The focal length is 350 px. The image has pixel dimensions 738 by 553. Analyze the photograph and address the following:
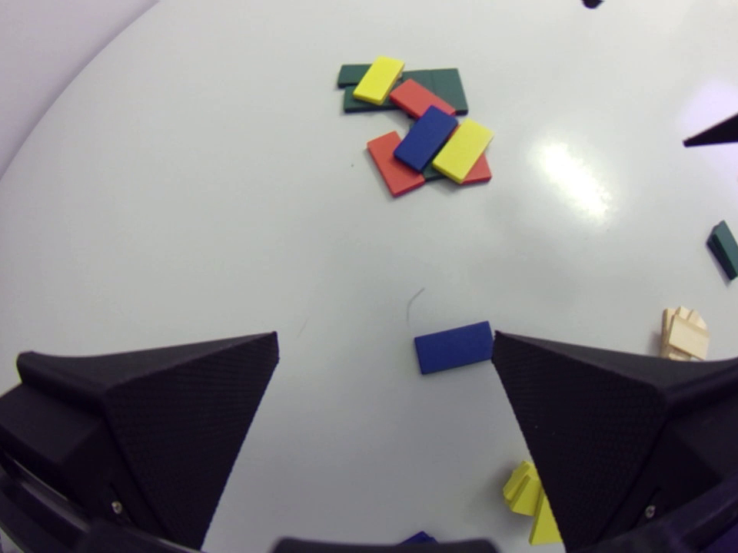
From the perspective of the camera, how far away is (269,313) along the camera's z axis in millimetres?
205

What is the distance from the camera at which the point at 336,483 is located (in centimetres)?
17.9

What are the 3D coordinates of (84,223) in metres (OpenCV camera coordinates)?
(-0.272, -0.043, 0.248)

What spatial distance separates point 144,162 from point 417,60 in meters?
0.245

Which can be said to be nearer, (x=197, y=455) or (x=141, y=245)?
(x=197, y=455)

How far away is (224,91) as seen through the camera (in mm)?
250

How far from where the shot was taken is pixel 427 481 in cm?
17.3

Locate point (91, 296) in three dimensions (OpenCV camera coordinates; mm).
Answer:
(-237, 22, 230)

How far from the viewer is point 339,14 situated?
9.93 inches

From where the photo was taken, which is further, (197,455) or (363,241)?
(363,241)

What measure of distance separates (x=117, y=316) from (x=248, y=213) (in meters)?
0.140

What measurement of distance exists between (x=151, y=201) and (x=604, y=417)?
0.299 metres

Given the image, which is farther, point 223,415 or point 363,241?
point 363,241

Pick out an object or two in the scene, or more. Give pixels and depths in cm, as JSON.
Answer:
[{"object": "blue brick", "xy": [453, 347], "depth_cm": 18.2}]

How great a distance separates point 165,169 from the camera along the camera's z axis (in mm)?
241

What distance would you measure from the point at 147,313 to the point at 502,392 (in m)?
0.241

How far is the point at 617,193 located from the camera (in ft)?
0.619

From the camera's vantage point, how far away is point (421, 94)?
8.23 inches
